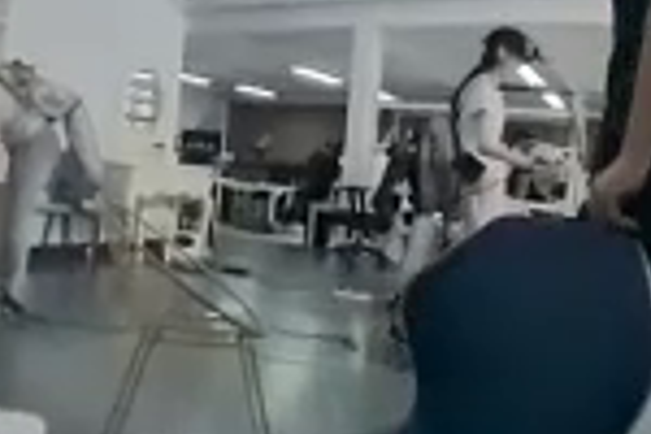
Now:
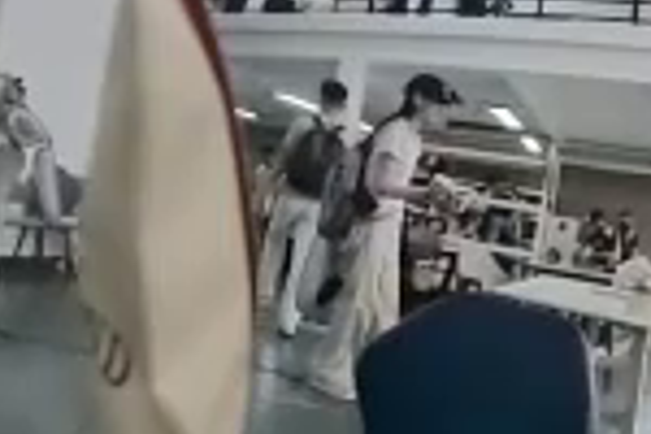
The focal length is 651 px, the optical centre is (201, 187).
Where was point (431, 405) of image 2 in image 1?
[482, 346]
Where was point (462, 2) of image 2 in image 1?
out of view
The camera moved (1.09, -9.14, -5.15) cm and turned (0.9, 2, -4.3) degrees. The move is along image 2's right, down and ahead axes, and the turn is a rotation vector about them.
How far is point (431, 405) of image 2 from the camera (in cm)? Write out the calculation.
Match in image 1: (482, 346)
Lens distortion: too large to triangulate
Estimated depth ≈ 112.6 cm
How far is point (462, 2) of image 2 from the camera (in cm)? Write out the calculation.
Match in image 1: out of view, so can't triangulate
Estimated depth ≈ 623.7 cm
